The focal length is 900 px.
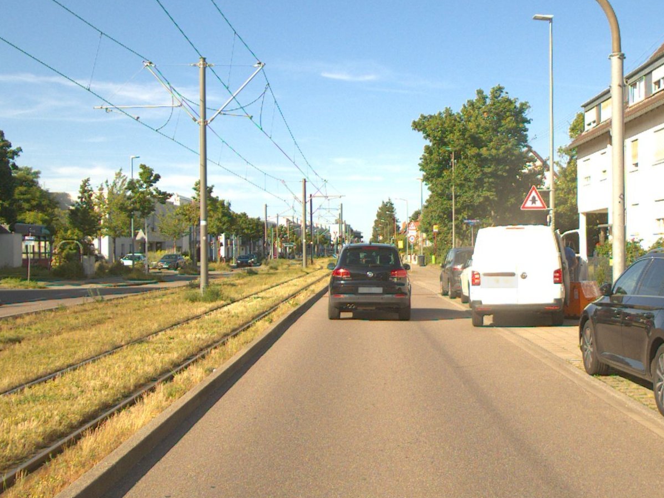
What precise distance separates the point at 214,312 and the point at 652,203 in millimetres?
22520

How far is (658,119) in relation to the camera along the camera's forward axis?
36.3 meters

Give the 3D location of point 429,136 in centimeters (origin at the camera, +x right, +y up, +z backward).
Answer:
(748, 823, -6867)

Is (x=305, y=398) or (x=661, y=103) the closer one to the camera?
(x=305, y=398)

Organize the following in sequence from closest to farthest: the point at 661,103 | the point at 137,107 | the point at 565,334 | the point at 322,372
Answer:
the point at 322,372 < the point at 565,334 < the point at 137,107 < the point at 661,103

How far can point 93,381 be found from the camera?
10.5 metres

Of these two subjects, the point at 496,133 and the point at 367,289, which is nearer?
the point at 367,289

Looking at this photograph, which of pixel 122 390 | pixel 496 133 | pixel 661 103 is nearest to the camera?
pixel 122 390

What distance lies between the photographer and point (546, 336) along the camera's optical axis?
599 inches

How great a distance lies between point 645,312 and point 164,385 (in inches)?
202

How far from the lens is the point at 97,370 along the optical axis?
1155 cm

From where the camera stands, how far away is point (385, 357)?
12.8 m

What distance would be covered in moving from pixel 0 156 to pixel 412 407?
170 ft

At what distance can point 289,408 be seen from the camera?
8643 mm

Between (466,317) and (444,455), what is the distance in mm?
14002

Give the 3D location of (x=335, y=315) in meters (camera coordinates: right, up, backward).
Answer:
(0.08, -1.38, -19.57)

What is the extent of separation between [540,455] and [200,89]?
23042 millimetres

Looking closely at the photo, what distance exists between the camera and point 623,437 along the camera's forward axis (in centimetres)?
723

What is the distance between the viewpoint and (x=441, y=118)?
2615 inches

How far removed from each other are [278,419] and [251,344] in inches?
218

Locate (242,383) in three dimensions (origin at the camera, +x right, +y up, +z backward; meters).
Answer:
(-1.01, -1.46, -10.34)

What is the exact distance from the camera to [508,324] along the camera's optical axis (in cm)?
1786

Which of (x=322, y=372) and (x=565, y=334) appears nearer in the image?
(x=322, y=372)
